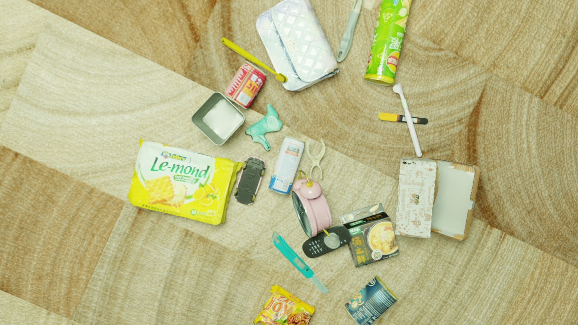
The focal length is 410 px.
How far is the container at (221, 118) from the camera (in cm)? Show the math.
Opposite edges: (202, 104), (233, 134)
Physical size parallel to the image plane ~ 9.6 cm
Size in the image = sqrt((233 - 202)**2 + (134 - 104)**2) = 43 px
Depth = focal length * physical size / size in the image = 410 * 9.6 / 43 = 91.5 cm
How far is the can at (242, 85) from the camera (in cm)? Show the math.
Opposite edges: (257, 67), (234, 101)
Physical size parallel to the image plane ~ 9.5 cm
Size in the image = sqrt((257 - 234)**2 + (101 - 67)**2) = 41 px
Depth = focal length * physical size / size in the image = 410 * 9.5 / 41 = 95.0 cm
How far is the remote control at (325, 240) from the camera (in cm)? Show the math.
Opposite edges: (303, 251), (349, 231)
Physical size parallel to the image plane ~ 12.0 cm
Size in the image = sqrt((349 - 303)**2 + (251 - 231)**2) = 50 px
Depth = focal length * physical size / size in the image = 410 * 12.0 / 50 = 98.4 cm
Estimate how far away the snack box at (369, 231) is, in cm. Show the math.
Opposite edges: (362, 208), (378, 261)
Physical size parallel to the image plane ~ 13.5 cm
Size in the image = sqrt((378 - 362)**2 + (261 - 208)**2) = 55 px
Depth = focal length * physical size / size in the image = 410 * 13.5 / 55 = 100.6 cm
